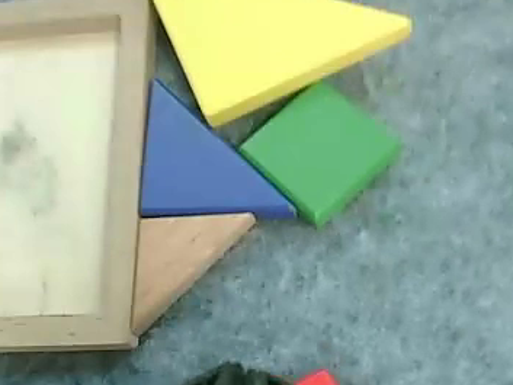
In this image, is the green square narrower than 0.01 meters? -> No.
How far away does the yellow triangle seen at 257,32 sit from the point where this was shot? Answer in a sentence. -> The distance between the lens and the yellow triangle seen at 257,32 is 0.201 meters.
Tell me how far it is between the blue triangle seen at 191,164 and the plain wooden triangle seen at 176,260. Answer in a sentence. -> The 3D distance between the blue triangle seen at 191,164 and the plain wooden triangle seen at 176,260 comes to 0.031 meters.
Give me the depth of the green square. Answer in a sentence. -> The image puts the green square at a depth of 0.193 meters.
